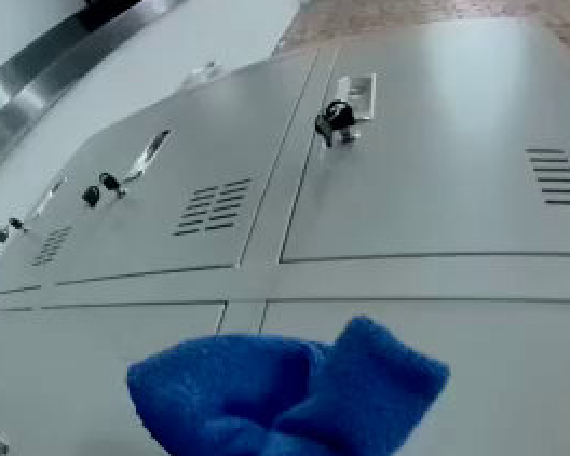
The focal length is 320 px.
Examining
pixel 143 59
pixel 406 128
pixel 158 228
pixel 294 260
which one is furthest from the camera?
pixel 143 59

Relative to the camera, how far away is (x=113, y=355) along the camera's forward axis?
8.64 inches

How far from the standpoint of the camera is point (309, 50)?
20.70 inches

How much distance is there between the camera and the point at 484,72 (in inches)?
12.35

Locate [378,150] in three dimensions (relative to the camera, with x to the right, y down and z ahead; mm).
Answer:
(76, -66, 271)

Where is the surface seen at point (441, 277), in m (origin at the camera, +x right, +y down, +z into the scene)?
(0.086, 0.024, 0.169)

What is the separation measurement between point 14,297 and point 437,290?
1.666 feet

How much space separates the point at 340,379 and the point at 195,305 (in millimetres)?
156

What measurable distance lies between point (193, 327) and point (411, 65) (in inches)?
14.46

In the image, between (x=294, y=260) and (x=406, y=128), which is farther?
(x=406, y=128)

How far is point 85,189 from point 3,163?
1.077 feet

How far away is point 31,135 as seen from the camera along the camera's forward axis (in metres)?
0.686

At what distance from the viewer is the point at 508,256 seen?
0.164m

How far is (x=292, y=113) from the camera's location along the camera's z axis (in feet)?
1.236

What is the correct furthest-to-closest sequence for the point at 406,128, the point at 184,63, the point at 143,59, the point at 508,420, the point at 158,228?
the point at 184,63 → the point at 143,59 → the point at 158,228 → the point at 406,128 → the point at 508,420

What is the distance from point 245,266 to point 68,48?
97.0cm

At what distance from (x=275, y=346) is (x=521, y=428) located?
4.44 inches

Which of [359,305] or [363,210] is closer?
[359,305]

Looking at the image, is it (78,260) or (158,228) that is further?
(78,260)

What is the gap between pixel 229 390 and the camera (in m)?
0.095

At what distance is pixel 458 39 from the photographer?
392mm

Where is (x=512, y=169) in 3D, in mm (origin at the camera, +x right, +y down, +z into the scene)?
(156, -48, 208)

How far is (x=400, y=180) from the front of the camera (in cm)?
23.6
